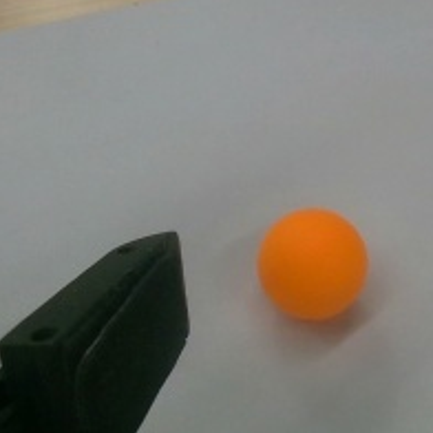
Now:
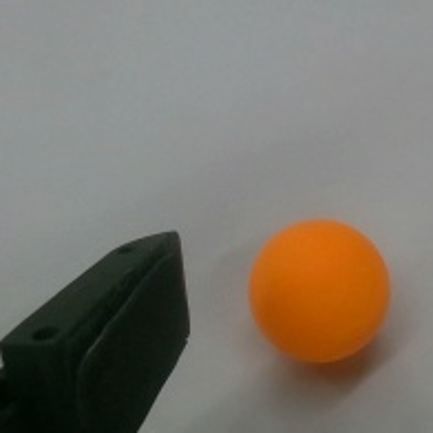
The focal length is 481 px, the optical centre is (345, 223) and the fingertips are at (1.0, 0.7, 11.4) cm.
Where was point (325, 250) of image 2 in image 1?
[317, 233]
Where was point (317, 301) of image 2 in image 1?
[310, 273]
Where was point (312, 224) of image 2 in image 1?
[306, 213]
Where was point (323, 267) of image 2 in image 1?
[315, 245]
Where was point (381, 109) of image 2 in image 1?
[366, 121]
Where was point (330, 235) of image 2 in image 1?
[321, 221]
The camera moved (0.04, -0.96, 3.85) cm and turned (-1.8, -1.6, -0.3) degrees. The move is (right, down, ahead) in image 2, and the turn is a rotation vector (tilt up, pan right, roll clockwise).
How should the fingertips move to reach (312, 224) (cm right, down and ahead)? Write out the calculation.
Match in image 1: (306, 213)
Lens distortion: small
With the camera's turn undone = (306, 213) rotated by (1.8, 1.6, 0.3) degrees = (320, 198)
Parallax in y = 198 - 224 = -26 px
Pixels from centre = 198 - 223 = -25 px
Depth = (focal length × move down - pixels from centre × move ahead) / parallax = (481 × (-0.96) - (-25) × 3.85) / (-26) = (-461.76 - (-96.25)) / (-26) = -365.51 / (-26) = 14.1 cm
Right of the camera = (x - centre x) × depth / focal length = (312 - 345) × 14.1 / 481 = -1.0 cm
Down from the camera = (y - centre y) × depth / focal length = (224 - 223) × 14.1 / 481 = 0.0 cm
Offset = (right, down, depth) - fingertips = (-1.0, 0.0, 14.1) - (1.0, 0.7, 11.4) = (-2.0, -0.7, 2.7) cm
Between the fingers? no
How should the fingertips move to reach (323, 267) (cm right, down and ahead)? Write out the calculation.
Match in image 1: (315, 245)
Lens distortion: small
With the camera's turn undone = (315, 245) rotated by (1.8, 1.6, 0.3) degrees = (328, 230)
Parallax in y = 230 - 267 = -37 px
Pixels from centre = 230 - 223 = 7 px
Depth = (focal length × move down - pixels from centre × move ahead) / parallax = (481 × (-0.96) - 7 × 3.85) / (-37) = (-461.76 - 26.95) / (-37) = -488.71 / (-37) = 13.2 cm
Right of the camera = (x - centre x) × depth / focal length = (323 - 345) × 13.2 / 481 = -0.6 cm
Down from the camera = (y - centre y) × depth / focal length = (267 - 223) × 13.2 / 481 = 1.2 cm
Offset = (right, down, depth) - fingertips = (-0.6, 1.2, 13.2) - (1.0, 0.7, 11.4) = (-1.6, 0.5, 1.8) cm
Between the fingers? no
